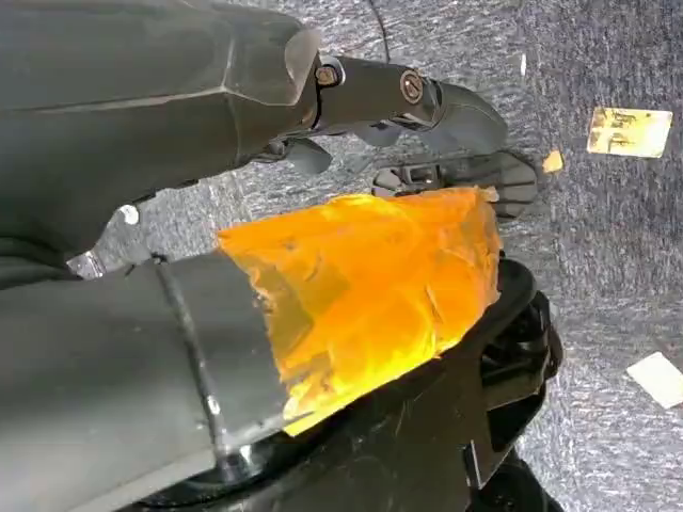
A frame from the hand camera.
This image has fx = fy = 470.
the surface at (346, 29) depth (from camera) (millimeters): 676
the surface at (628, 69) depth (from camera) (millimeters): 537
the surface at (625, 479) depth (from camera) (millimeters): 784
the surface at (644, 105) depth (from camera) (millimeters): 543
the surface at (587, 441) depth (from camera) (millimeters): 781
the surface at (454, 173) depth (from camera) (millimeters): 660
